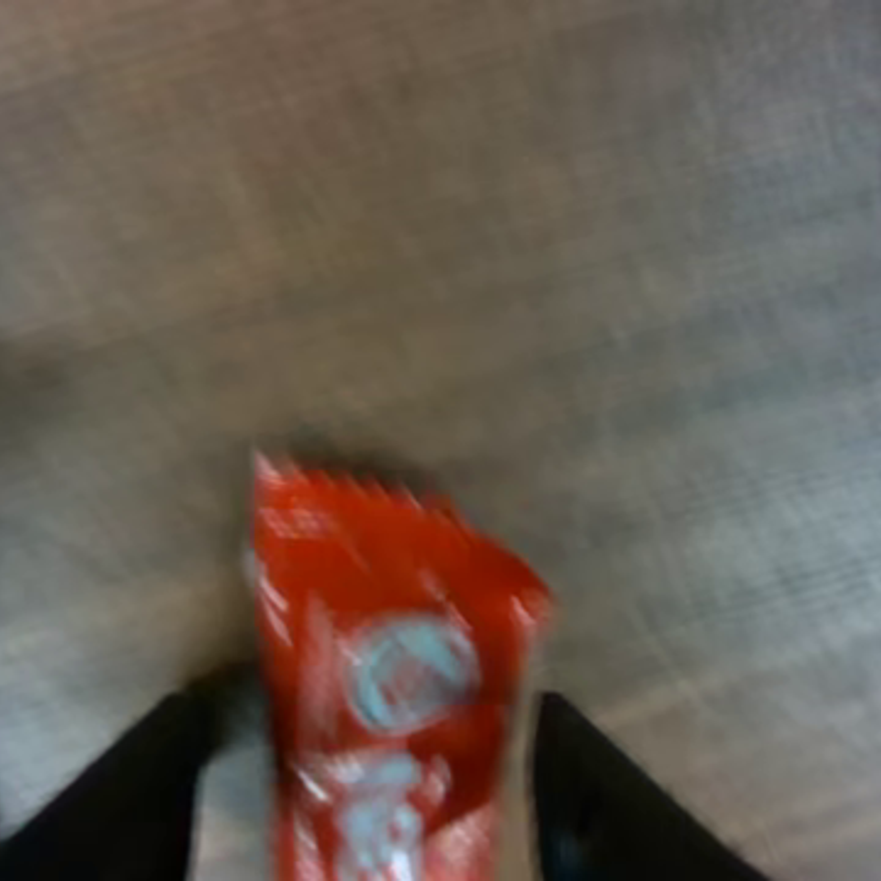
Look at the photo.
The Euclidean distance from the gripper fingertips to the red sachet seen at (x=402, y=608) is 21 millimeters.
